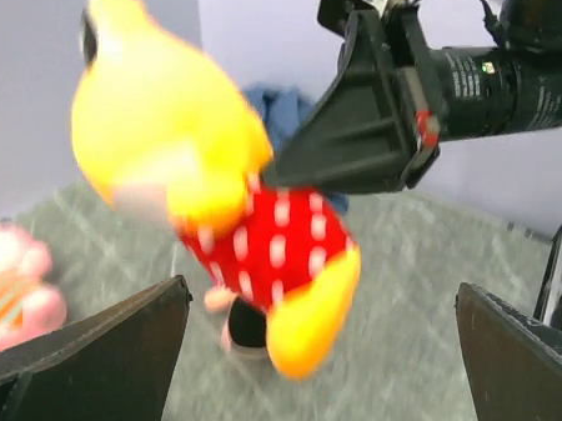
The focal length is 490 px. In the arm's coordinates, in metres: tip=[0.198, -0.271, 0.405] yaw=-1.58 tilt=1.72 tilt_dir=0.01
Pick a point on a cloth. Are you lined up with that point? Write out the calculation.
Cloth: at (290, 231)
Going straight down, the gripper lands: below the image
Offset right in the image ~ -0.016 m
Offset up in the image ~ 0.082 m
Image right, in the arm's axes = (cos(yaw), sin(yaw)) = (cos(-1.58), sin(-1.58)) = (-0.009, -1.000)
Image up, in the arm's axes = (-sin(yaw), cos(yaw)) = (1.000, -0.009)
Move = offset right * image right + offset up * image up = -0.016 * (-0.009, -1.000) + 0.082 * (1.000, -0.009) = (0.082, 0.015) m
Goal = tip + move = (0.198, -0.271) + (0.082, 0.015) = (0.280, -0.256) m
Distance to move = sqrt(0.082**2 + 0.015**2) = 0.083 m
Lined up (within 0.02 m)? 0.083 >= 0.02, so no
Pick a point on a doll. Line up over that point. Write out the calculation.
Doll: at (171, 144)
Going straight down, the gripper lands: below the image
Offset right in the image ~ -0.075 m
Offset up in the image ~ 0.102 m
Image right, in the arm's axes = (cos(yaw), sin(yaw)) = (cos(-1.58), sin(-1.58)) = (-0.009, -1.000)
Image up, in the arm's axes = (-sin(yaw), cos(yaw)) = (1.000, -0.009)
Move = offset right * image right + offset up * image up = -0.075 * (-0.009, -1.000) + 0.102 * (1.000, -0.009) = (0.103, 0.074) m
Goal = tip + move = (0.198, -0.271) + (0.103, 0.074) = (0.301, -0.197) m
Distance to move = sqrt(0.103**2 + 0.074**2) = 0.127 m
Lined up before moving (within 0.02 m)? 0.127 >= 0.02, so no
